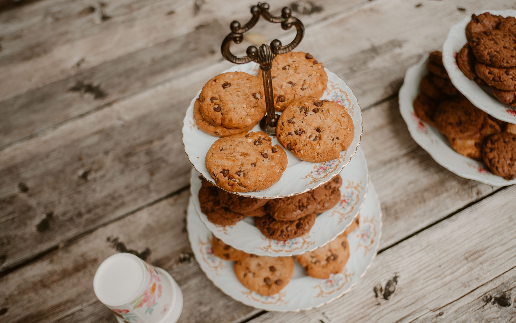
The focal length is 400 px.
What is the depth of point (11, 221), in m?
0.620
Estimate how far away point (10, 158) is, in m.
0.671
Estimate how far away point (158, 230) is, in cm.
60.3
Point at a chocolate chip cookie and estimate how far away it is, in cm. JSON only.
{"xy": [245, 162], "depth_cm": 36.6}
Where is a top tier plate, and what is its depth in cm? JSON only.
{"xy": [295, 166], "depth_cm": 37.7}
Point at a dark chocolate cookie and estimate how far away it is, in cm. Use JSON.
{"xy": [284, 227], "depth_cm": 45.0}
